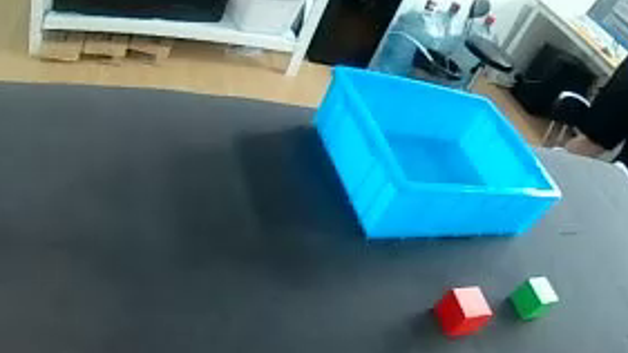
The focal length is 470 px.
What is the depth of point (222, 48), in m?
1.916
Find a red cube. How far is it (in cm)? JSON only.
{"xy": [463, 311], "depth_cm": 35.8}
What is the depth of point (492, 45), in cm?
232.4
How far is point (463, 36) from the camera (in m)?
2.310
